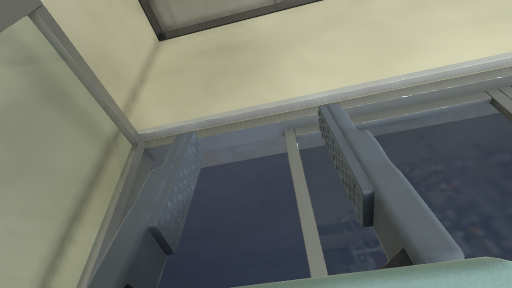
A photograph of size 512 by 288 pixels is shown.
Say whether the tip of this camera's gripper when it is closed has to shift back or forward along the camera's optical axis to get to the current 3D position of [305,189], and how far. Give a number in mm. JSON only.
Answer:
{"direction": "forward", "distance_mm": 518}

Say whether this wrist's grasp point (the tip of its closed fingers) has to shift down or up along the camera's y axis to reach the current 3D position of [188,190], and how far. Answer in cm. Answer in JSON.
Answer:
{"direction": "down", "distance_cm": 2.9}

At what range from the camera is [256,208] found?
3181 millimetres

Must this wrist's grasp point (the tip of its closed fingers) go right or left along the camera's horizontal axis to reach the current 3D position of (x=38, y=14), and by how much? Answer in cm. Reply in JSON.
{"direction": "left", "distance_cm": 43.2}

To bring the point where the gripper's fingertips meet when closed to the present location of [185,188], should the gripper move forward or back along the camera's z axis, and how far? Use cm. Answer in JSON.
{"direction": "back", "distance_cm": 3.0}

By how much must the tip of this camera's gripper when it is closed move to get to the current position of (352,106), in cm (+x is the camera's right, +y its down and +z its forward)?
(29.2, -10.5, 62.9)

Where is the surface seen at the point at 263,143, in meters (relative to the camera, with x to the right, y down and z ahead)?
(0.068, -0.005, 2.295)

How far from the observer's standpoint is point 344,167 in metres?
0.086

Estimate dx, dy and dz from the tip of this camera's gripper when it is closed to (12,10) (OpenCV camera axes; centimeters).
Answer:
(-43.3, -22.8, 31.1)

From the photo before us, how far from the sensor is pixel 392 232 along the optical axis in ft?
0.207

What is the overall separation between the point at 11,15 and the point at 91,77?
0.187 meters

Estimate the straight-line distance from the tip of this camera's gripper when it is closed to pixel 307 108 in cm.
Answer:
69.4

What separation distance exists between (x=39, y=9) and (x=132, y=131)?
34.7cm

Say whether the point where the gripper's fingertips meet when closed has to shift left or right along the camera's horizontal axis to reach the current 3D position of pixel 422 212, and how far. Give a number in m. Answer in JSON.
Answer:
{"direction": "right", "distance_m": 0.039}

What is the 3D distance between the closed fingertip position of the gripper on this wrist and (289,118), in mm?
666

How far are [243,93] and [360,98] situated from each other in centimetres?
40.3

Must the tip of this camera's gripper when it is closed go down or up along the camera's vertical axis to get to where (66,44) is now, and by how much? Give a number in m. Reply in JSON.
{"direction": "up", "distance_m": 0.211}

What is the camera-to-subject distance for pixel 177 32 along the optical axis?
147.8 cm

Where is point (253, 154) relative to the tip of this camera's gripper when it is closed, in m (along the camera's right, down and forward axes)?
(-0.025, 0.109, 2.263)

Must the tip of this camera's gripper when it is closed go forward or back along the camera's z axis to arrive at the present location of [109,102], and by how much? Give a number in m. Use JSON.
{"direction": "forward", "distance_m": 0.534}
